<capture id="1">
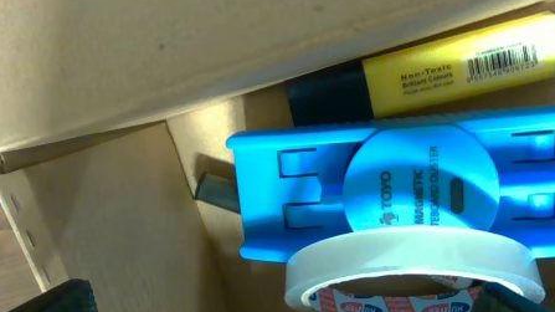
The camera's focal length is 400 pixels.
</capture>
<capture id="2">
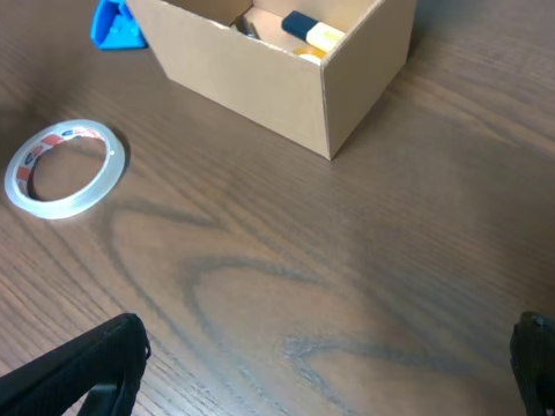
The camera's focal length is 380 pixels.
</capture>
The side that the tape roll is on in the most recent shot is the left.
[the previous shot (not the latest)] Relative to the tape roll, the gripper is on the left.
